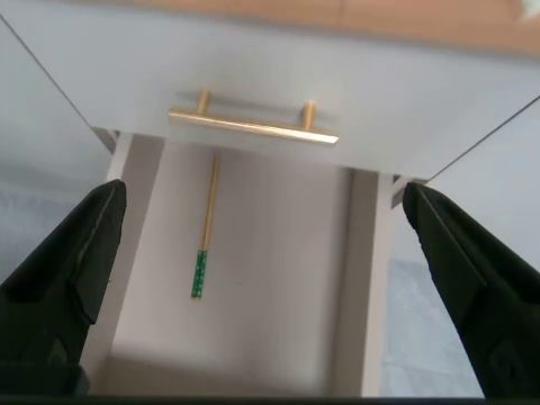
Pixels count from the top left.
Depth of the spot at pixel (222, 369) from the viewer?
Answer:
The spot at pixel (222, 369) sits about 49.8cm away.
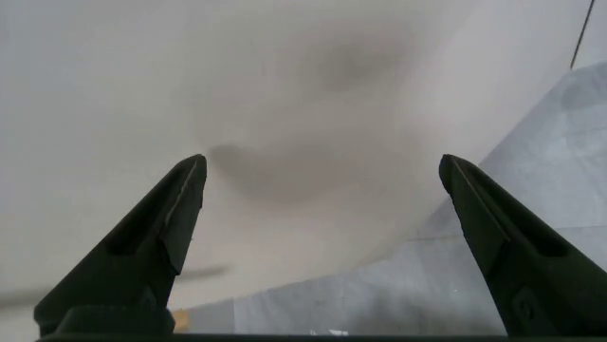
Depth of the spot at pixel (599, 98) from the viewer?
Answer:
The spot at pixel (599, 98) sits about 46.8cm away.
